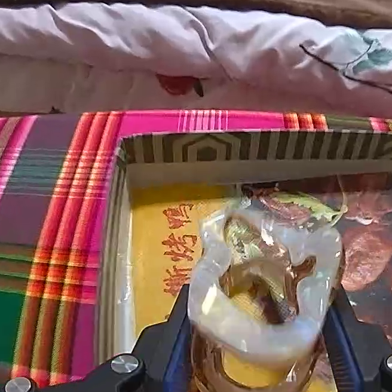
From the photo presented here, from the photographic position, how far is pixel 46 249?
18.4 centimetres

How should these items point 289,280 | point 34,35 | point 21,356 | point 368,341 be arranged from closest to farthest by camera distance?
1. point 368,341
2. point 289,280
3. point 21,356
4. point 34,35

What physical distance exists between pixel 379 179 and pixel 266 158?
75 millimetres

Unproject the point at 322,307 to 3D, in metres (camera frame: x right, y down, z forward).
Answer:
(0.033, 0.031, 0.092)

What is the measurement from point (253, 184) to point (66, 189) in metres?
0.110

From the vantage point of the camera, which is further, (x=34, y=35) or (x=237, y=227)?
(x=34, y=35)

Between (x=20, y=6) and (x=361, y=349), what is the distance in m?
0.579

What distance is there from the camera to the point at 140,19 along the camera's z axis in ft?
1.474

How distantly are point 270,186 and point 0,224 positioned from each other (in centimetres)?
15.9

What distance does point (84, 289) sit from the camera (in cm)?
17.0

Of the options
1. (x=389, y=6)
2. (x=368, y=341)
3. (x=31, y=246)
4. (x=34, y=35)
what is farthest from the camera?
(x=389, y=6)

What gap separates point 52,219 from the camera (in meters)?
0.195

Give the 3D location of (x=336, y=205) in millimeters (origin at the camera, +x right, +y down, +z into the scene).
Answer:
(78, 5, 195)

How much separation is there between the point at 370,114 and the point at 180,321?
1.473 feet

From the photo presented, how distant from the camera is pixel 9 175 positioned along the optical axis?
216 mm

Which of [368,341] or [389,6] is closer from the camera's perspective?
[368,341]

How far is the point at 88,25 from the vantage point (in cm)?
44.6

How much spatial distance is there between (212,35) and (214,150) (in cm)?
31.2

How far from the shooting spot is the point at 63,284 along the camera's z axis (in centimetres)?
17.1

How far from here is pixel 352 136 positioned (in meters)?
0.189

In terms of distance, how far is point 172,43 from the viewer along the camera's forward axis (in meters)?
0.447

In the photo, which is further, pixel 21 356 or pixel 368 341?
pixel 21 356

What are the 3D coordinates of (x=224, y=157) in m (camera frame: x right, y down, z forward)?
(0.015, -0.021, 0.196)
